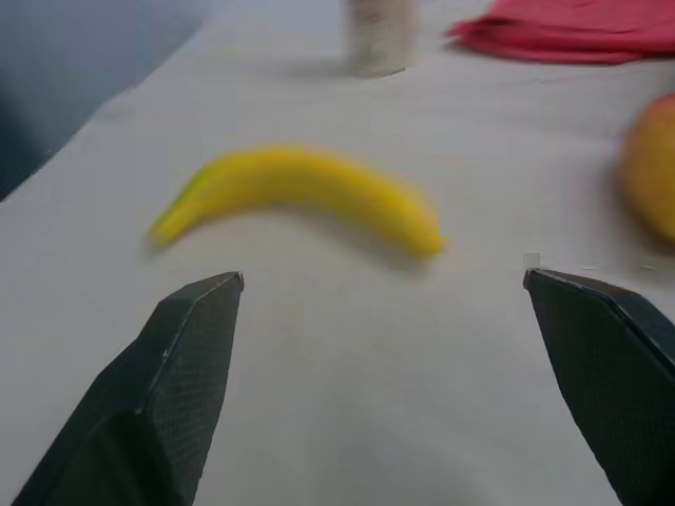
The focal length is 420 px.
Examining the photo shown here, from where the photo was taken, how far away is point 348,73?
14.44 inches

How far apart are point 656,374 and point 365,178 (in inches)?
6.40

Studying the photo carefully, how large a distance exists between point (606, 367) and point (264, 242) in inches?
6.70

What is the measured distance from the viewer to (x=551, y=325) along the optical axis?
0.091 m

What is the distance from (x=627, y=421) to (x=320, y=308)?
12.7 cm

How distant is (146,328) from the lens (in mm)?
69

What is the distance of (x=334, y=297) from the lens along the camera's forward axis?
0.184m

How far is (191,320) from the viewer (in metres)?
0.071

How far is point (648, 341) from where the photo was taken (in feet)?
0.204

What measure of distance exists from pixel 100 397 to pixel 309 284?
0.137 metres

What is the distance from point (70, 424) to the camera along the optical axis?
0.056 meters

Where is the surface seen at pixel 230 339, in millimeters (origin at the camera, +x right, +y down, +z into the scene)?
(-24, 19, 95)

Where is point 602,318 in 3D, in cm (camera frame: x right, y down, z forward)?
(4.6, 1.1, 7.2)

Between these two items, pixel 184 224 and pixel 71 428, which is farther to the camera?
pixel 184 224

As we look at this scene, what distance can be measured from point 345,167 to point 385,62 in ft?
0.574

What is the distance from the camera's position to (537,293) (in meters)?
0.097

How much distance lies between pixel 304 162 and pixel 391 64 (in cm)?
17.5

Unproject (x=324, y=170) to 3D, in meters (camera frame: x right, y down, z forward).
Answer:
(-0.007, -0.045, 0.218)

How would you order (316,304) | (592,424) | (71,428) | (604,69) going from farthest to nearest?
(604,69)
(316,304)
(592,424)
(71,428)

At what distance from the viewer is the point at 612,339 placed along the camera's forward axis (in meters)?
0.069

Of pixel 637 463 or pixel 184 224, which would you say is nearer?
pixel 637 463

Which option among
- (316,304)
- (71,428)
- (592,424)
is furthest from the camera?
(316,304)

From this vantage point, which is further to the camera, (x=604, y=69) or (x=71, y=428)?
(x=604, y=69)
